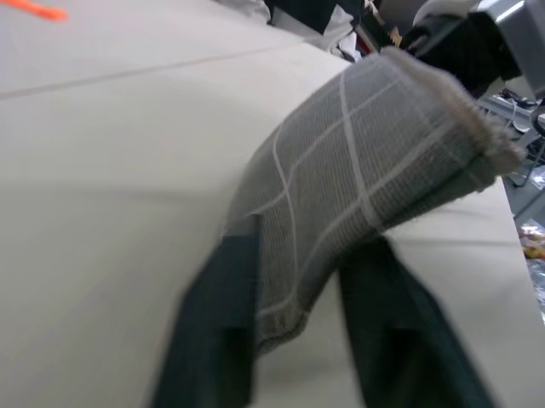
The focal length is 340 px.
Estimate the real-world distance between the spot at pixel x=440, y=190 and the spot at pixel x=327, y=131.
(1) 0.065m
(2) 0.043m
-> 2
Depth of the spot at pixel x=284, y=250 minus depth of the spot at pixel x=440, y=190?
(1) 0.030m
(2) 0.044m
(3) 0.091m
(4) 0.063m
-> 1
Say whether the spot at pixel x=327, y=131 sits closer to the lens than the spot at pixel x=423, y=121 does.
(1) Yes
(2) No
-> 2
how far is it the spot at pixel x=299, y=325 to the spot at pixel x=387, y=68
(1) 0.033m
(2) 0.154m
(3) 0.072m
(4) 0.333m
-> 3
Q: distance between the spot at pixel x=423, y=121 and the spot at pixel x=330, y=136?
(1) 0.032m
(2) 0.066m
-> 1
